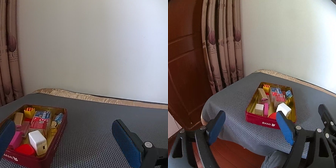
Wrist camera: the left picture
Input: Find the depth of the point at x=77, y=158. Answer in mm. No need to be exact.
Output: 251 mm
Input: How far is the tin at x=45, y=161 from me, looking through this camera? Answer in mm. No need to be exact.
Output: 197 mm
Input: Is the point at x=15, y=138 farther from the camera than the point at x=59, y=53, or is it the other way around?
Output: the point at x=59, y=53
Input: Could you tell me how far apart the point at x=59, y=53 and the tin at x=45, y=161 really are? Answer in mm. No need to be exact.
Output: 643 mm
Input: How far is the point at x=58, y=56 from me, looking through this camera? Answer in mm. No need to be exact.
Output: 731 mm
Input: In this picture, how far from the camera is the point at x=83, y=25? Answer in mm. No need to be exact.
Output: 621 mm
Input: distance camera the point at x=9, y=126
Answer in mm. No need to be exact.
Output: 83 mm
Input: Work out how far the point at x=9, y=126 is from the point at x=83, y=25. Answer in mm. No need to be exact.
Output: 662 mm
